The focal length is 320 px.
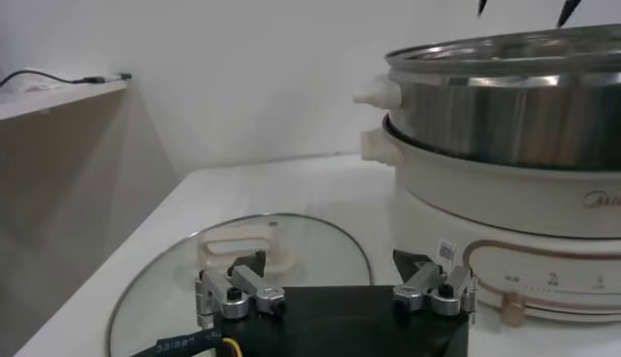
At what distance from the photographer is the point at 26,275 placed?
34.11 inches

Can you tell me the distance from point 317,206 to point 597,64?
1.245 ft

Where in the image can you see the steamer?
(506, 126)

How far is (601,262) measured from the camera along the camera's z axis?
230mm

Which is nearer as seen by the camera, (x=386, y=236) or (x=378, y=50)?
(x=386, y=236)

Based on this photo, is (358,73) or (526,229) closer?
(526,229)

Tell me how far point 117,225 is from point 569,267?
0.884m

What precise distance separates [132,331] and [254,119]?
0.463m

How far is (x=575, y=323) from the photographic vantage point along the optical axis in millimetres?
269

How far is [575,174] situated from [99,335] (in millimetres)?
433

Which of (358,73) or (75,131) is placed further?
(75,131)

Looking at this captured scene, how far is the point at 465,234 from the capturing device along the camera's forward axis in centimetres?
27.5

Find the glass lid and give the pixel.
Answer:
(164, 276)

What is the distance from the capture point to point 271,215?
19.16 inches

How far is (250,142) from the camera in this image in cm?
70.0

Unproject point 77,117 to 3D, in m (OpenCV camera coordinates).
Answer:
(-0.511, -0.137, 0.681)

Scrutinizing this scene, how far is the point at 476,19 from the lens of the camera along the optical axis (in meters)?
0.589

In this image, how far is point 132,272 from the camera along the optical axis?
0.406 meters

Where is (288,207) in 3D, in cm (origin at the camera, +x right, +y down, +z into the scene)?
(-4.0, 4.1, 51.7)
